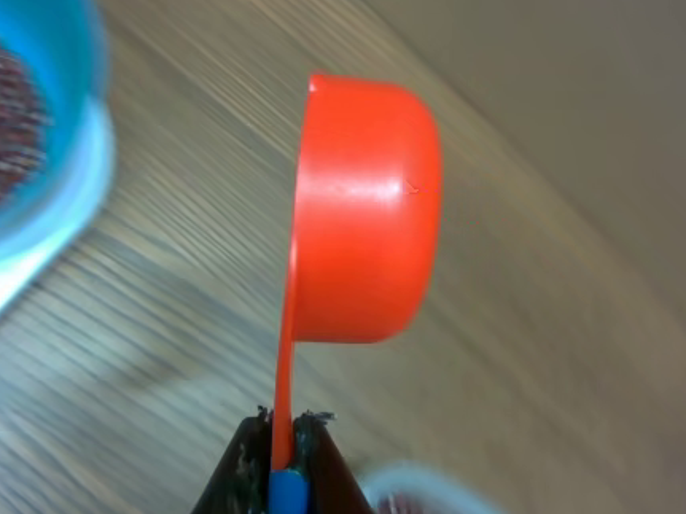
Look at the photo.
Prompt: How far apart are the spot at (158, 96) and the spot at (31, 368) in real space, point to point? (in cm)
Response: About 17.7 centimetres.

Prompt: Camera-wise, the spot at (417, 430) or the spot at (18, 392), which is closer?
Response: The spot at (18, 392).

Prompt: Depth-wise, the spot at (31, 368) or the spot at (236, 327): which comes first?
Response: The spot at (31, 368).

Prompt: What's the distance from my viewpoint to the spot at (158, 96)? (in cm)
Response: About 31.6 centimetres.

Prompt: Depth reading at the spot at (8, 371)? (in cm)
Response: About 24.6 centimetres.

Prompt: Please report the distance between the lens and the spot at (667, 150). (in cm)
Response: About 51.0 centimetres.

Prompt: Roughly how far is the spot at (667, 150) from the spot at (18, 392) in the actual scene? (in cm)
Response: About 56.1 centimetres.

